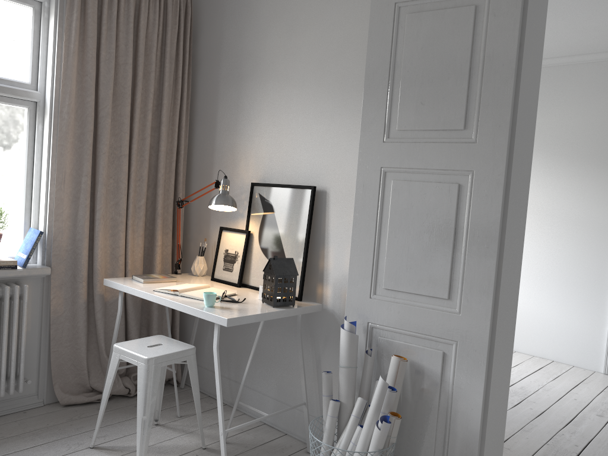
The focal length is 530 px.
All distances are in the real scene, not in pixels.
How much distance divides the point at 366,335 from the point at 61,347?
72.1 inches

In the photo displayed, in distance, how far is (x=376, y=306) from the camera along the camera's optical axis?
2.42m

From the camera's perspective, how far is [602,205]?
4.62m

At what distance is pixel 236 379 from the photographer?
10.7 ft

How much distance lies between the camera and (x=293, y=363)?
294cm

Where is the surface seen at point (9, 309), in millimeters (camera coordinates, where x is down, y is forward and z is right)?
(454, 2863, -1603)

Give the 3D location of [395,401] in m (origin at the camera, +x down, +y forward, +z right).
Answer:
(0.75, 2.26, 0.39)

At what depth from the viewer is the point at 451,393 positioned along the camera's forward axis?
2.23 metres

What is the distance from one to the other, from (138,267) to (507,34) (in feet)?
8.02

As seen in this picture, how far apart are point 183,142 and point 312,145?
105 centimetres

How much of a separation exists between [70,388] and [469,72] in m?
2.79

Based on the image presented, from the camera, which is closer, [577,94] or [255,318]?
[255,318]

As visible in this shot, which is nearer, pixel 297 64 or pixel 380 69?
pixel 380 69

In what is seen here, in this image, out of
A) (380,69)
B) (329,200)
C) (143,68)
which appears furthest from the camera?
(143,68)

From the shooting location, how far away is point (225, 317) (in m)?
2.29

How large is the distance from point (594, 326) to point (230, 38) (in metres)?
3.91

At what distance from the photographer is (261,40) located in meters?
3.14

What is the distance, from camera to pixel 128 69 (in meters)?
3.15

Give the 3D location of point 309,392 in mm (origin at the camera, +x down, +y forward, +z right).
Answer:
(905, 2860, 27)

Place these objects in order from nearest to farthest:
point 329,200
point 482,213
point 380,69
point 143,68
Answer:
point 482,213 → point 380,69 → point 329,200 → point 143,68

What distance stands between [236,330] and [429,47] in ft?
6.48

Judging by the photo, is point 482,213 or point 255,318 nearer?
point 482,213

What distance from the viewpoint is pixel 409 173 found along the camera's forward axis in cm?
234
